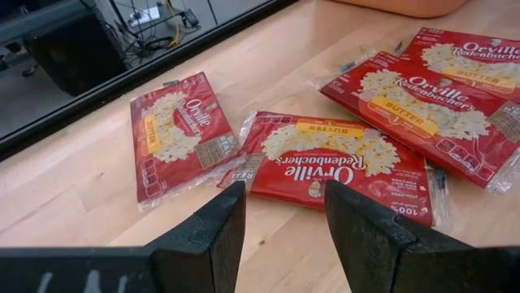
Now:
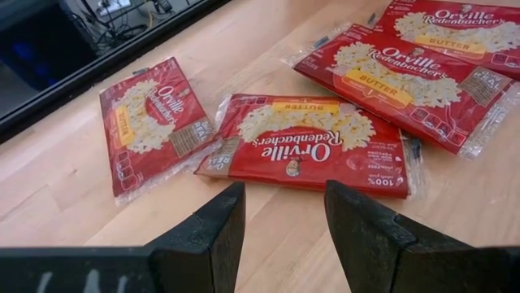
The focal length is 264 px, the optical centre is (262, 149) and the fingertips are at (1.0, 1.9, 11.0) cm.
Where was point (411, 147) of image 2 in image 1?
[436, 177]
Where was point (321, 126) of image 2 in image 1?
[345, 150]
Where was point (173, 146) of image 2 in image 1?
[198, 157]
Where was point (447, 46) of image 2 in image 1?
[475, 79]
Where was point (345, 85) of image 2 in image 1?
[371, 111]
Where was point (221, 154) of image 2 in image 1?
[244, 169]
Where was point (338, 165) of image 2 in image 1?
[361, 190]
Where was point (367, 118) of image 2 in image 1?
[392, 145]
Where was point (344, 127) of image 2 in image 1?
[368, 152]
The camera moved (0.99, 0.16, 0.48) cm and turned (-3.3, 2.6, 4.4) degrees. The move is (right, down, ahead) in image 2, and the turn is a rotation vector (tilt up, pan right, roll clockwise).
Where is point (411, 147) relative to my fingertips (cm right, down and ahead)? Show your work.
In image 1: (436, 177)
Lens distortion: small
Without the rotation = (436, 177) rotated by (3.3, -2.6, -4.4) degrees = (420, 149)
Parallax in x = 420 - 411 = 9 px, too small to triangulate
Depth ≈ 20.3 cm
Right of the camera ≈ 11.6 cm
Down from the camera ≈ -0.1 cm
Offset = (right, down, depth) - fingertips = (11.6, -0.1, 20.3) - (1.0, 1.9, 11.0) = (10.6, -2.0, 9.3) cm
Between the fingers? no
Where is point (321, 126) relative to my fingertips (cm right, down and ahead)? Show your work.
In image 1: (345, 150)
Lens distortion: small
Without the rotation = (345, 150) rotated by (3.3, -2.6, -4.4) degrees = (331, 129)
Parallax in x = 331 - 321 = 10 px
Pixels from centre = 331 - 262 = 69 px
Depth = (focal length × move right - pixels from centre × move ahead) / parallax = (264 × 0.99 - 69 × 0.48) / 10 = (261.36 - 33.12) / 10 = 228.24 / 10 = 22.8 cm
Right of the camera = (x - centre x) × depth / focal length = (321 - 262) × 22.8 / 264 = 5.1 cm
Down from the camera = (y - centre y) × depth / focal length = (126 - 149) × 22.8 / 264 = -2.0 cm
Offset = (right, down, depth) - fingertips = (5.1, -2.0, 22.8) - (1.0, 1.9, 11.0) = (4.1, -3.9, 11.8) cm
Between the fingers? no
